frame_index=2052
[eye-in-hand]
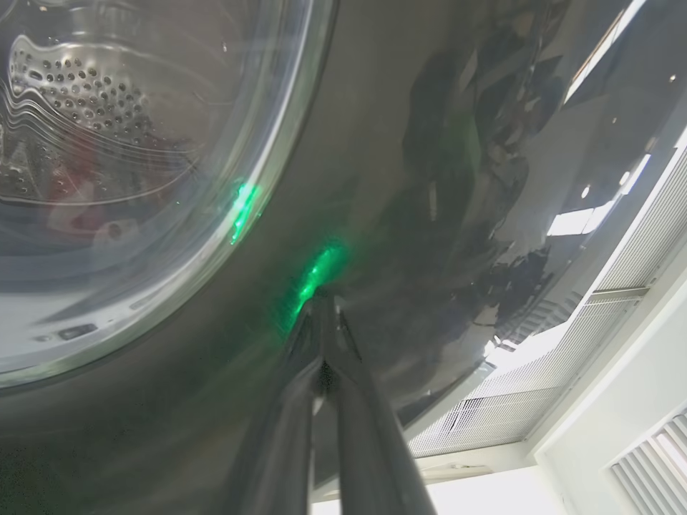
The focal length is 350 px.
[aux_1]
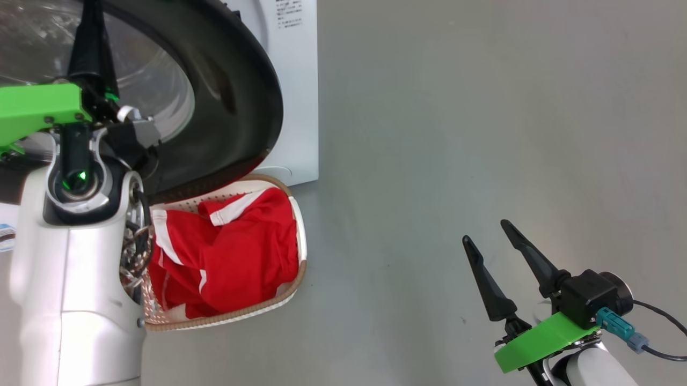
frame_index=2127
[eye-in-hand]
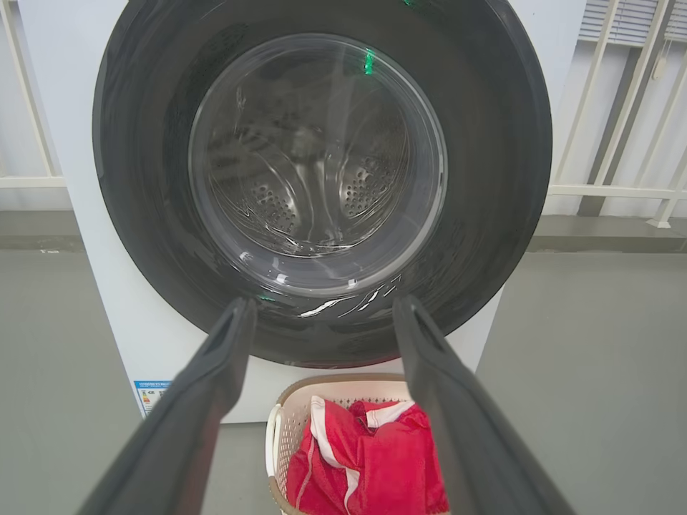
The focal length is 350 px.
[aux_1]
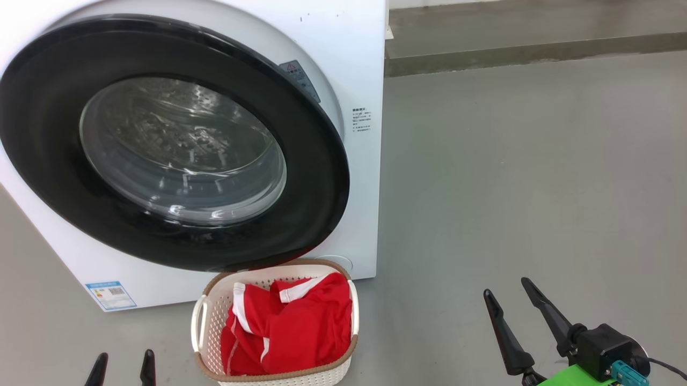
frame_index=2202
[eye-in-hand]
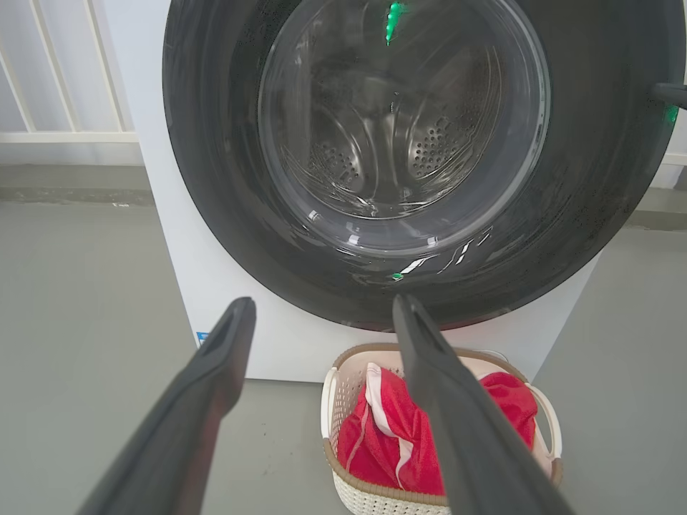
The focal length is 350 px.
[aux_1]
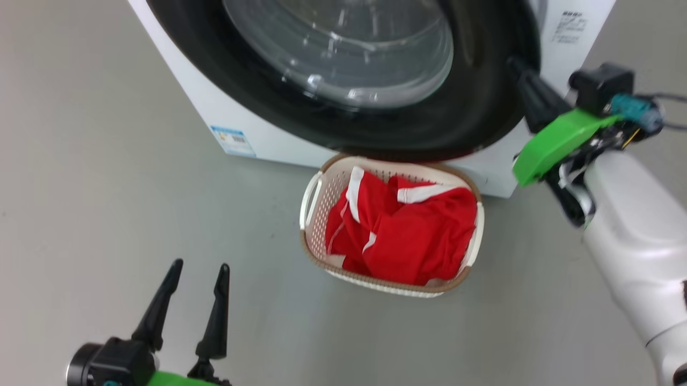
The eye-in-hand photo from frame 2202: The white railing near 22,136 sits 4.4 feet from the camera.
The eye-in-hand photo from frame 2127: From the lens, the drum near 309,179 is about 1.6 feet away.
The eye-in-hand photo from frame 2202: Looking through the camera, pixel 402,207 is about 1.7 feet away.
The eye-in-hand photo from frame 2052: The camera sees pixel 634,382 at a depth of 6.7 feet.
